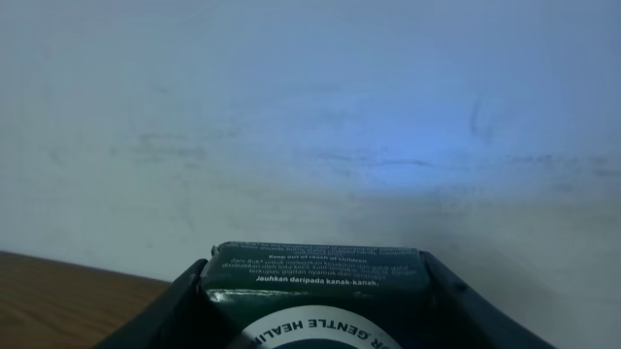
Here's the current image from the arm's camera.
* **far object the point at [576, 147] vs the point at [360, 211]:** The point at [360, 211]
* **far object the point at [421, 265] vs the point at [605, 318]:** The point at [605, 318]
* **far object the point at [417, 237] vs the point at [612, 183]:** The point at [417, 237]
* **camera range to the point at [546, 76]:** 11.9 cm
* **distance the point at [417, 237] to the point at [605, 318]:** 10.7 cm
